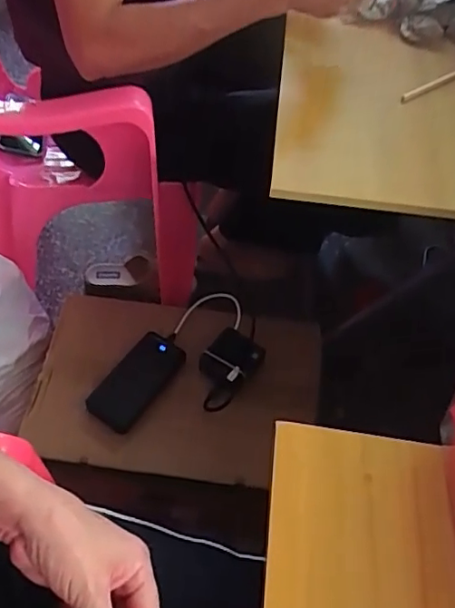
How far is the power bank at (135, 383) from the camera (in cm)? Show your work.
Opposite edges: (173, 335), (100, 421)
True size: about 16.7 cm
Size in pixels = sqrt((173 - 100)^2 + (421 - 335)^2) = 113 px
Focal length: about 570 px
Distance = focal length * true size / size in pixels = 570 * 16.7 / 113 = 84.2 cm
